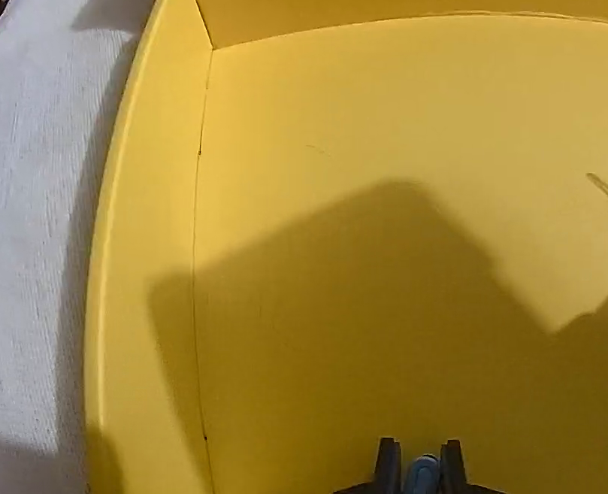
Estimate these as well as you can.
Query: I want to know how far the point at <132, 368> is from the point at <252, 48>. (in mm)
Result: Roughly 163mm in a straight line.
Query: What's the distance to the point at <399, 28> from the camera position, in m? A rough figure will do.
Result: Its depth is about 0.20m.
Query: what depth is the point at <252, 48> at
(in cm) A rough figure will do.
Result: Roughly 21cm from the viewpoint.
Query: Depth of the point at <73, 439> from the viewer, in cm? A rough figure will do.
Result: 13cm or so.
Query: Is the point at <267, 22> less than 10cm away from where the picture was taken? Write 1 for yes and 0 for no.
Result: 0
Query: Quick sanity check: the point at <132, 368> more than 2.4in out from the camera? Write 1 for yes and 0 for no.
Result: 1
